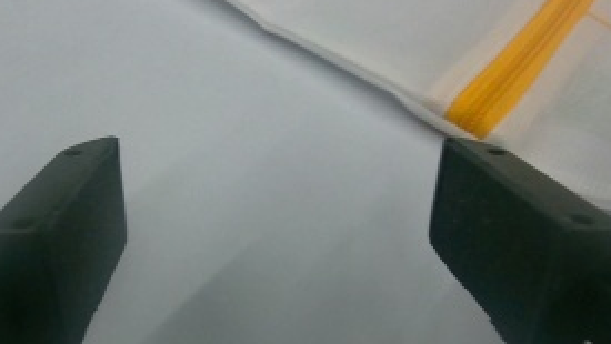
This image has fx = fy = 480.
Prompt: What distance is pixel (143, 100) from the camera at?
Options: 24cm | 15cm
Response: 15cm

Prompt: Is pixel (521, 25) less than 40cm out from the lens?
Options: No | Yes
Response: Yes

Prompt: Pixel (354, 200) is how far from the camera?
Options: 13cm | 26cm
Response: 13cm

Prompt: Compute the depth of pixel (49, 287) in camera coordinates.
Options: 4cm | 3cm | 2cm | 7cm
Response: 7cm

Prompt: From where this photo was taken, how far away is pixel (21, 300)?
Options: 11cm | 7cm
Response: 7cm

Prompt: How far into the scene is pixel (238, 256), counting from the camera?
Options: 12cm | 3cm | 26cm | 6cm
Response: 12cm

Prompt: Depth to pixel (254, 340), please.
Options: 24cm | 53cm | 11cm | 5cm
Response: 11cm

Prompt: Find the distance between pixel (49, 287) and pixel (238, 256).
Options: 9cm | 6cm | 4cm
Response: 6cm

